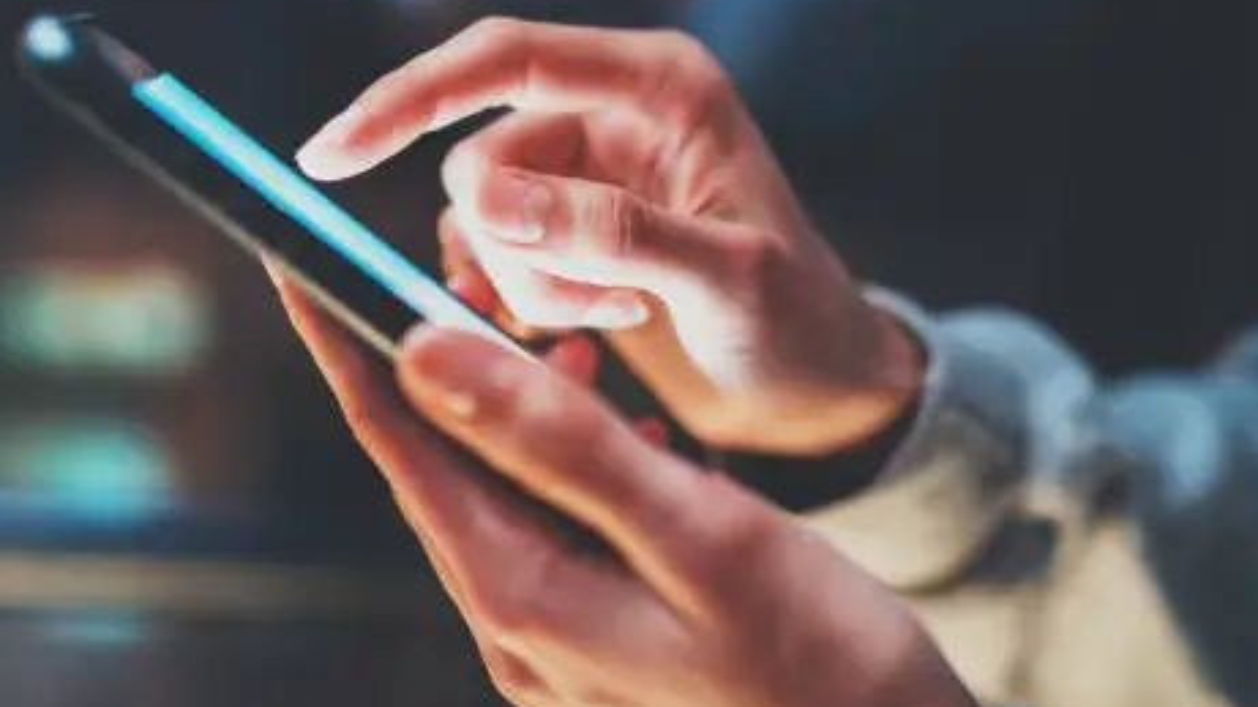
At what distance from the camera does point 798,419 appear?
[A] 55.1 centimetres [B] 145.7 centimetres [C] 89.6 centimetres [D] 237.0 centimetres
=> A
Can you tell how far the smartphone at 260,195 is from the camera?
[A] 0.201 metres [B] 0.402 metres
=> B
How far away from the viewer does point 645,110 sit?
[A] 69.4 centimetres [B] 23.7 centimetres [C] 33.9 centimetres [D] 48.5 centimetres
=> D
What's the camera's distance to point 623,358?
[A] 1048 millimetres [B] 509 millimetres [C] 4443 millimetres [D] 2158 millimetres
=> B
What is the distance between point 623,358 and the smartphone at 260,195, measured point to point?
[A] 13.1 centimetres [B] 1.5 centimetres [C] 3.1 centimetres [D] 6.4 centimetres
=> A
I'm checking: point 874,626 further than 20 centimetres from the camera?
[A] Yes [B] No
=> A
